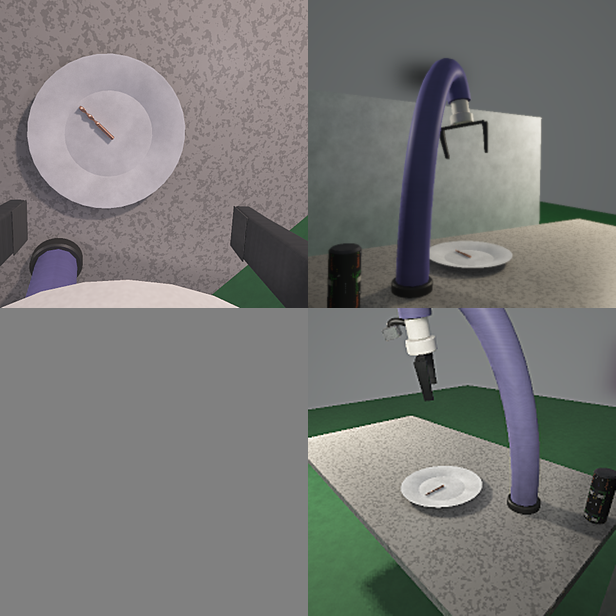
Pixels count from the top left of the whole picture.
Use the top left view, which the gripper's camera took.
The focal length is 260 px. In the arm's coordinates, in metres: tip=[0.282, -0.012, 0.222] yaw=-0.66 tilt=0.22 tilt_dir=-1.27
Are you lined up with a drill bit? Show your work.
Drill bit: at (97, 123)
Going straight down, the gripper lands at: (101, 127)
Offset right in the image ≈ -0.006 m
Offset up in the image ≈ 0.006 m
Image right, in the arm's axes = (cos(yaw), sin(yaw)) = (cos(-0.66), sin(-0.66)) = (0.790, -0.613)
Image up, in the arm's axes = (-sin(yaw), cos(yaw)) = (0.613, 0.790)
Move = offset right × image right + offset up × image up = -0.006 × (0.790, -0.613) + 0.006 × (0.613, 0.790) = (-0.001, 0.008) m
New position = tip + move = (0.282, -0.012) + (-0.001, 0.008) = (0.281, -0.004) m
Length of the move = √((-0.001)² + 0.008²) = 0.008 m
Lined up (within 0.02 m)? 0.008 < 0.02, so yes
